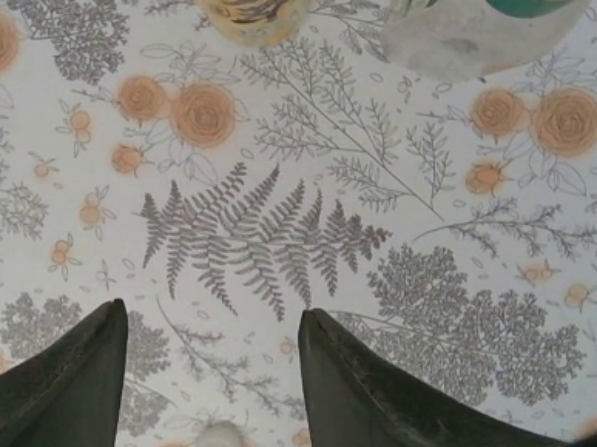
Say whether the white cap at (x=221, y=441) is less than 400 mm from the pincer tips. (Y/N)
Y
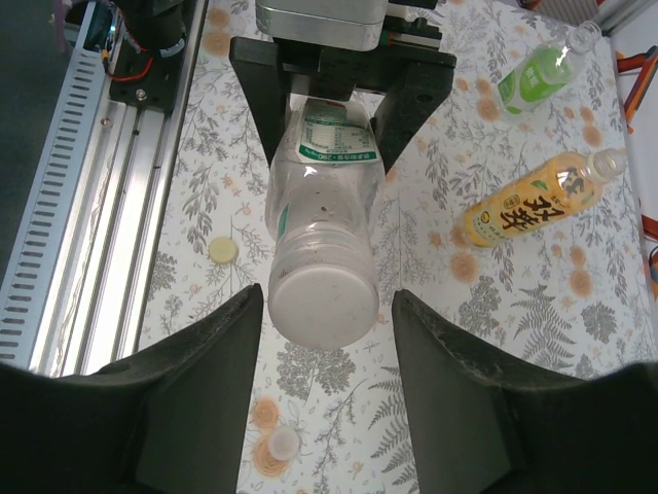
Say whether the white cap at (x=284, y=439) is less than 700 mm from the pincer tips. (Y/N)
Y
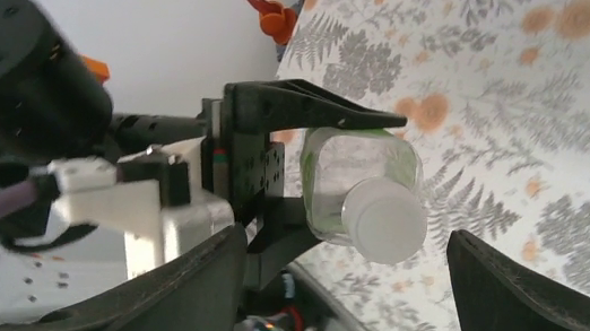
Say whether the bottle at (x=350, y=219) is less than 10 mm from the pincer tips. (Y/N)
N
